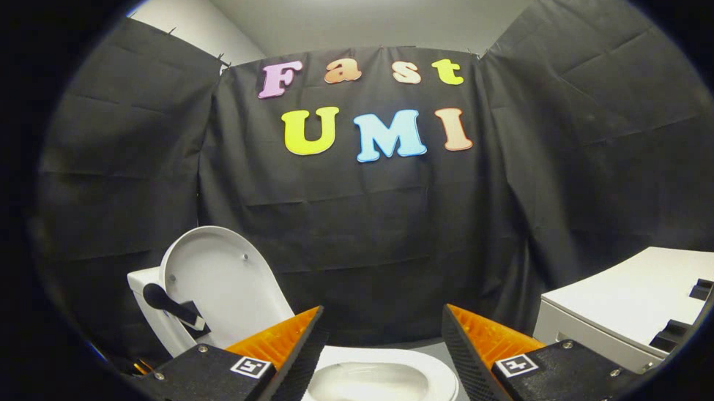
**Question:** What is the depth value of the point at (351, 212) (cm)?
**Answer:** about 119.7 cm

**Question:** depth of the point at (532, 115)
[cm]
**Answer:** about 85.9 cm

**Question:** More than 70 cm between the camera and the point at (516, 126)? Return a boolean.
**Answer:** true

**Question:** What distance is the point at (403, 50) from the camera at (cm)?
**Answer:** about 144.2 cm

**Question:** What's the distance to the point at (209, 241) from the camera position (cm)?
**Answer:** about 44.3 cm

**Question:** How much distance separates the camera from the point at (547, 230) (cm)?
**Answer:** about 77.8 cm

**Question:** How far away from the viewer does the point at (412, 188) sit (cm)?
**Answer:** about 121.1 cm

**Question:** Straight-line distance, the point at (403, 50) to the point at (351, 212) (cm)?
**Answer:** about 143.3 cm

